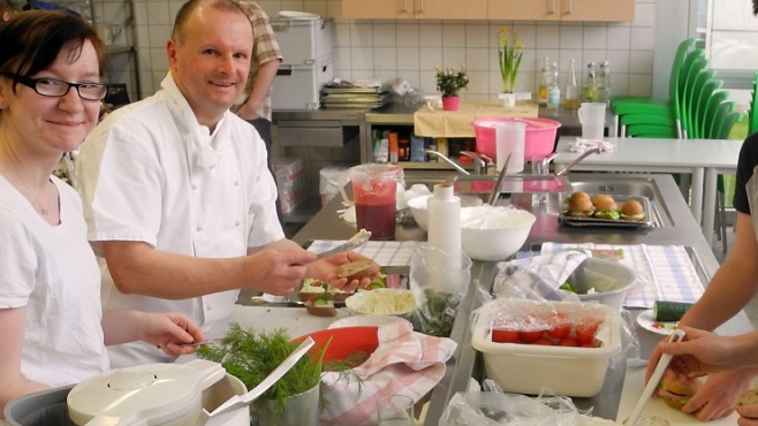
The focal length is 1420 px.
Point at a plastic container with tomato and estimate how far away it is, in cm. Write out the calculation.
Location: (546, 345)
Endpoints: (471, 340), (619, 349)
Size in the image = √((619 - 471)² + (349 - 340)²) = 148 px
Actual size ≈ 21.0 cm
Distance from the camera = focal length · actual size / size in the image = 1420 · 21.0 / 148 = 201.5 cm
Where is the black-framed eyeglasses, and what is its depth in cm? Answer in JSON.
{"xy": [59, 86], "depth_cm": 198.0}
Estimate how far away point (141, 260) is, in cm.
237.0
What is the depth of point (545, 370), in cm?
198.5
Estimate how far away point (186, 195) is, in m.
2.52
